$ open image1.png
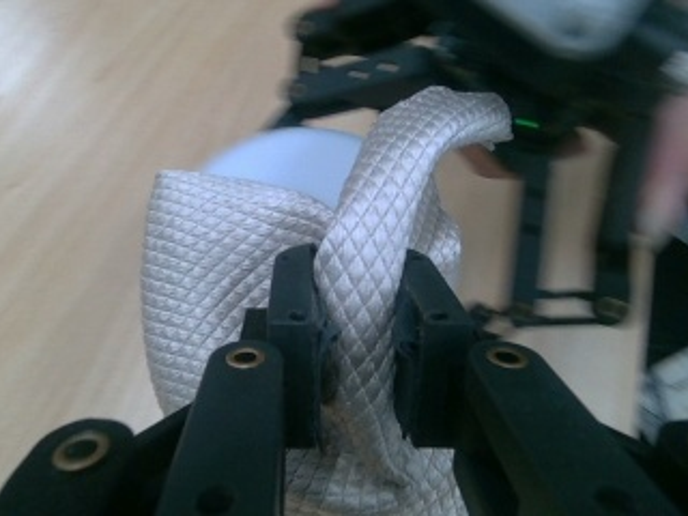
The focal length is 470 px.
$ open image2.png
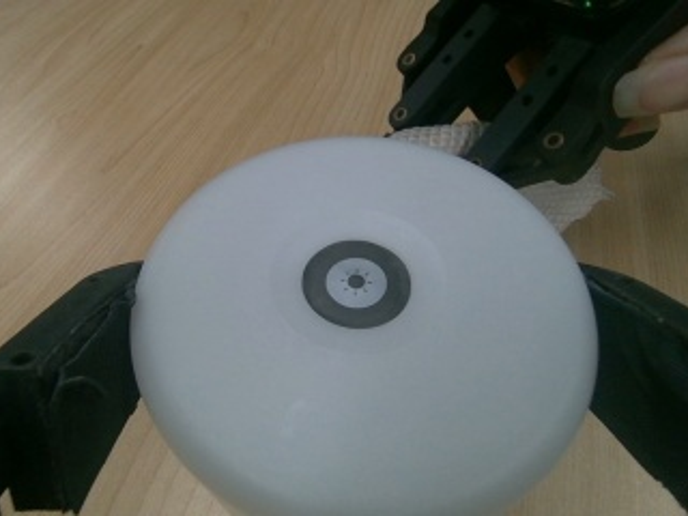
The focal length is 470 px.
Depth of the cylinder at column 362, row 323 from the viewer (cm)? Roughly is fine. approximately 7 cm
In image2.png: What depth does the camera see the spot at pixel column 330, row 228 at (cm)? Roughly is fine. approximately 8 cm
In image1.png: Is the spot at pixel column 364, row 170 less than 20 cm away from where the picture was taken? yes
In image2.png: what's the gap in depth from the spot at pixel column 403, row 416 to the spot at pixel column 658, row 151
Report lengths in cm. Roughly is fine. approximately 23 cm
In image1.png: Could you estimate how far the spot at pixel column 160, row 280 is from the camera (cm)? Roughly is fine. approximately 13 cm
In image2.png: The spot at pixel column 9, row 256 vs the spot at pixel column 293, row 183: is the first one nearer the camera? no
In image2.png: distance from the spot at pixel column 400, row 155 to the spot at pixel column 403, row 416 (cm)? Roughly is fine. approximately 5 cm
